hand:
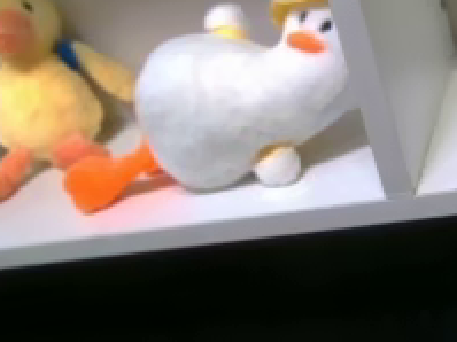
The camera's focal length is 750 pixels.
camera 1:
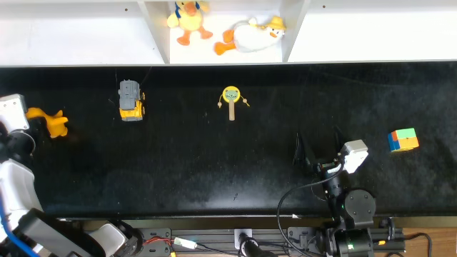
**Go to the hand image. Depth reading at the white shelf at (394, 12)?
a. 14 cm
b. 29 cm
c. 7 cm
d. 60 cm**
b. 29 cm

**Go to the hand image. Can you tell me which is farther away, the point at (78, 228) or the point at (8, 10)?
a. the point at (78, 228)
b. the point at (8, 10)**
b. the point at (8, 10)

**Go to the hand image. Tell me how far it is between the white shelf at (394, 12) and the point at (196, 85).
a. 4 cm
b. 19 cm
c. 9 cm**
c. 9 cm

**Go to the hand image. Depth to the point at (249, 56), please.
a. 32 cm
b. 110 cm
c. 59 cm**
a. 32 cm

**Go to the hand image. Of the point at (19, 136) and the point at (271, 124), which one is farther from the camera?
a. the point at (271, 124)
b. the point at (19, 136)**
b. the point at (19, 136)

